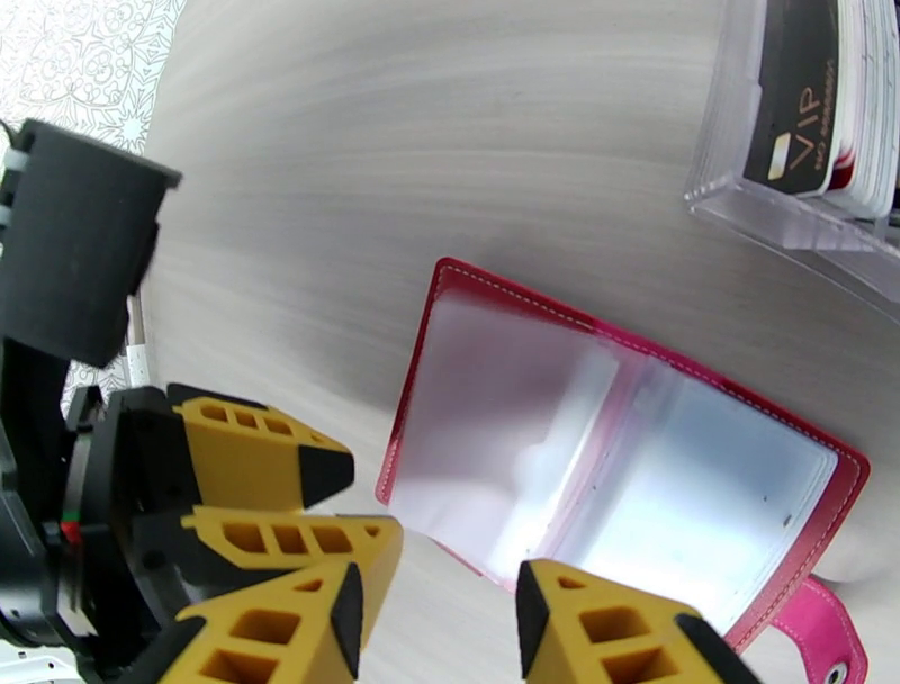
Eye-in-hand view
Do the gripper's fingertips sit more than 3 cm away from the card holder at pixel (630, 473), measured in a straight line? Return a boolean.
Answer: True
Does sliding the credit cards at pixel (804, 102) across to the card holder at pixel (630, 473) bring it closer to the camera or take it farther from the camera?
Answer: Farther
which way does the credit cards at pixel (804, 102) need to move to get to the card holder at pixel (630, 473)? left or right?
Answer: Left
